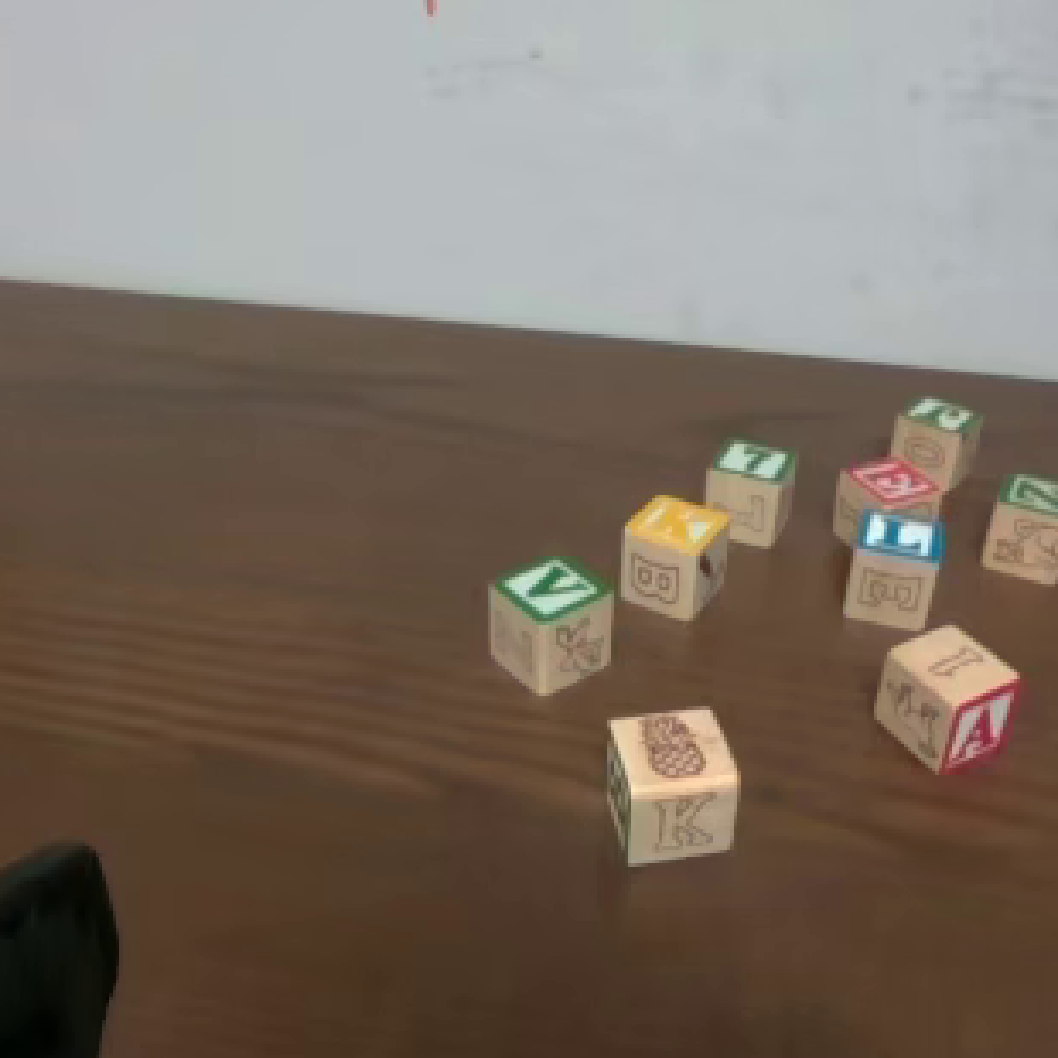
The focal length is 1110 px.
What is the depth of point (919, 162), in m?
0.56
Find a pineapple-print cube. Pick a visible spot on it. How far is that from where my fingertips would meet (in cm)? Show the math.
Where the fingertips would meet: pixel (628, 909), depth: about 9.5 cm
Pineapple-print cube: pixel (674, 769), depth: about 29.6 cm
Forward = object depth - fingertip depth = 29.6 - 9.5 = 20.1 cm
Right of the fingertips: about 1.0 cm
Down from the fingertips: about 3.4 cm
Straight-line distance = sqrt(forward^2 + right^2 + down^2) = sqrt(20.1^2 + 1.0^2 + 3.4^2) = 20.4 cm
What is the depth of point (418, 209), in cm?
60.5
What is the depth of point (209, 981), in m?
0.27
